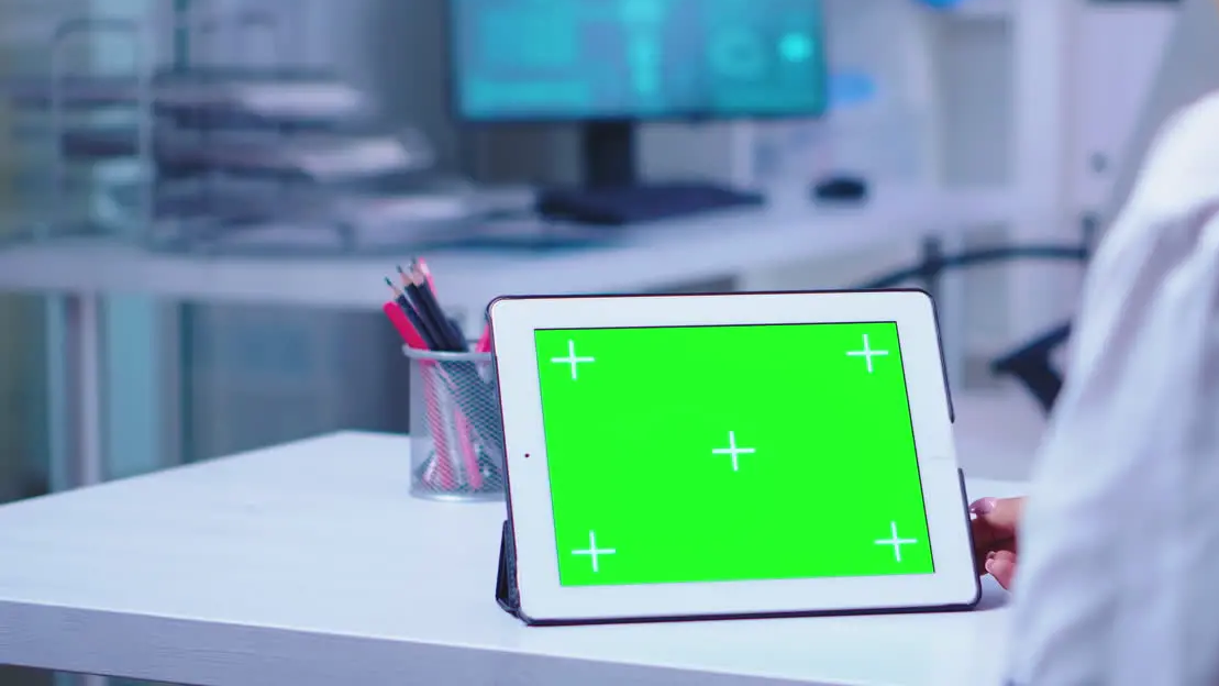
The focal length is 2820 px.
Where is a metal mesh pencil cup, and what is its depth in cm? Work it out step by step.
Position in the image: (455, 427)
Endpoints: (446, 353), (463, 500)
Size in pixels = √((463 − 446)² + (500 − 353)²) = 148 px
Real size ≈ 9.5 cm
Depth = focal length × real size / size in pixels = 2820 × 9.5 / 148 = 181.0 cm
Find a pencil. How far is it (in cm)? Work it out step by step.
Position in the image: (438, 313)
Endpoints: (411, 269), (461, 350)
Size in pixels = √((461 − 411)² + (350 − 269)²) = 95 px
Real size ≈ 6.1 cm
Depth = focal length × real size / size in pixels = 2820 × 6.1 / 95 = 181.1 cm
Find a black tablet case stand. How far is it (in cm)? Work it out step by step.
Position in the image: (516, 605)
Endpoints: (494, 592), (979, 592)
Size in pixels = 979 − 494 = 485 px
Real size ≈ 26.3 cm
Depth = focal length × real size / size in pixels = 2820 × 26.3 / 485 = 152.9 cm
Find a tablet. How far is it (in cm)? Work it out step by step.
Position in the image: (730, 455)
Endpoints: (507, 439), (959, 472)
Size in pixels = √((959 − 507)² + (472 − 439)²) = 453 px
Real size ≈ 25.2 cm
Depth = focal length × real size / size in pixels = 2820 × 25.2 / 453 = 156.9 cm
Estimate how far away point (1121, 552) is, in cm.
114.8
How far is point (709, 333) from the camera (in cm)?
160.1
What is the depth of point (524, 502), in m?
1.536
